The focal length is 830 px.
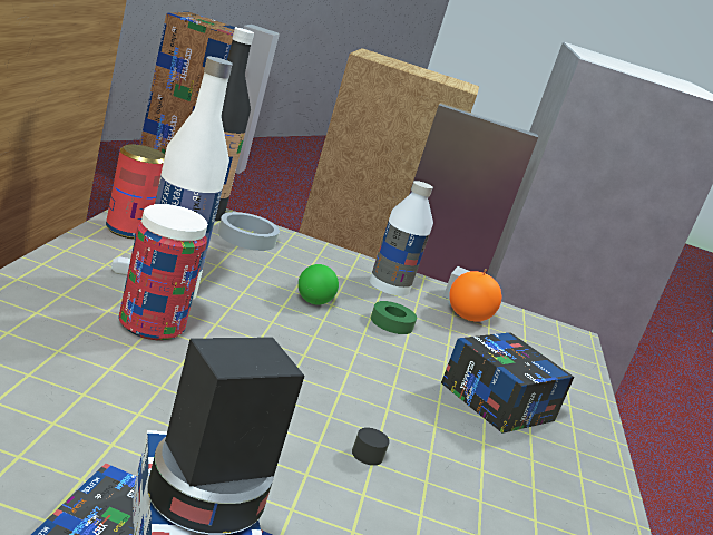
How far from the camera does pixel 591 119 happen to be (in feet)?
8.064

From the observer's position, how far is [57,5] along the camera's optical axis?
114.7cm

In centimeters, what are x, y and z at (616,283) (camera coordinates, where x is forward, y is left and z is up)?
(259.9, -81.1, -5.0)

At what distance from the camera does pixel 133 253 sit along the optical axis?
3.038 feet

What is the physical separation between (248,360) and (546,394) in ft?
1.802

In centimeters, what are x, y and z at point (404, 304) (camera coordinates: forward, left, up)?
(126.1, -7.3, -5.6)

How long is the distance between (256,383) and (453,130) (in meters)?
2.067

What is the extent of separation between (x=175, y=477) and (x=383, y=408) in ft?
1.409

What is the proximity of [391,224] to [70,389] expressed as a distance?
0.585 metres

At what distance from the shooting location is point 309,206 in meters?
2.776

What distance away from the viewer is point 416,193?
4.087 feet

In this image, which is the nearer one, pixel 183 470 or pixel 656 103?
pixel 183 470

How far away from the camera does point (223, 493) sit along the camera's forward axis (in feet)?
1.820

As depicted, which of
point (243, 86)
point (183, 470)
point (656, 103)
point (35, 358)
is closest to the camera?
point (183, 470)

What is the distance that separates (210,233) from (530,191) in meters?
1.685

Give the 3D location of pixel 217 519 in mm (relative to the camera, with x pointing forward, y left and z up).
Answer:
(557, 93, -169)

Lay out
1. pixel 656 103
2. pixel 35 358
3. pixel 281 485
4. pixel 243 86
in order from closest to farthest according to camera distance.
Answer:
pixel 281 485 → pixel 35 358 → pixel 243 86 → pixel 656 103

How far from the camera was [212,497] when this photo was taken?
1.808ft

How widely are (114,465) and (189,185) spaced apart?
0.374 m

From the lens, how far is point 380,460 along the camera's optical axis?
2.784 feet

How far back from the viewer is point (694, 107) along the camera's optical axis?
2399 millimetres

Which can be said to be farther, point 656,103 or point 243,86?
point 656,103
